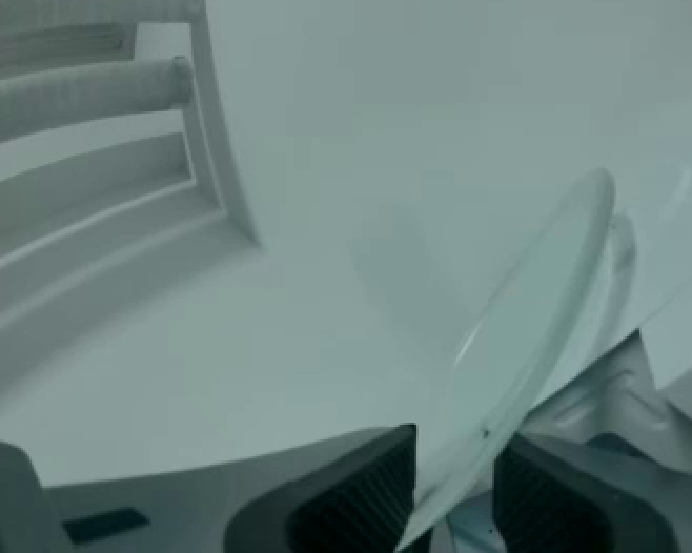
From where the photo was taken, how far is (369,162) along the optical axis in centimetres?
51.0

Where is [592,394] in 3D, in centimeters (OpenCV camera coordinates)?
(8.4, 4.4, 8.5)

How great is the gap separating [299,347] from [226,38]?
0.711 metres

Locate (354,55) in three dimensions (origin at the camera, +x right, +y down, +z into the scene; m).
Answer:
(-0.007, -0.341, 0.447)

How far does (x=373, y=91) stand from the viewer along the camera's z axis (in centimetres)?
45.0

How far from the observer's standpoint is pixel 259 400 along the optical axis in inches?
23.78

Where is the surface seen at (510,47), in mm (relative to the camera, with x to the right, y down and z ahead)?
(173, -276, 289)

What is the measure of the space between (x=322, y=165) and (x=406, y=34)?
0.891ft

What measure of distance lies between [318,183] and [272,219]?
208 millimetres

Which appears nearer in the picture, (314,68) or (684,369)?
(684,369)

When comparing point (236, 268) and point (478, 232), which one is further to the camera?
point (236, 268)

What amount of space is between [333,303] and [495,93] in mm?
551

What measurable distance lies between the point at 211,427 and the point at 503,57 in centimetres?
71.5

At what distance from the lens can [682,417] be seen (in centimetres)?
6.4

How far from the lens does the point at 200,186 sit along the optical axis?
3.278 ft

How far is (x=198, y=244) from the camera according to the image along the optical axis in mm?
841

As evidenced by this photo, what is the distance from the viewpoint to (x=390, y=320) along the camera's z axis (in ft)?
2.084

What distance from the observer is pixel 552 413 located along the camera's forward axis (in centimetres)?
9.9

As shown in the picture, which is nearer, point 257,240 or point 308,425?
point 308,425

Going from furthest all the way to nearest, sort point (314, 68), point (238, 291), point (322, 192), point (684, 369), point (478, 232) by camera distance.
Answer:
point (238, 291), point (322, 192), point (314, 68), point (478, 232), point (684, 369)

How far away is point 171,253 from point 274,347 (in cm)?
36.3

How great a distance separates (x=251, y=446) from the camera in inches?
21.27

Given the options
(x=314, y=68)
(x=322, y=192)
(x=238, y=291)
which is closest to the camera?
(x=314, y=68)
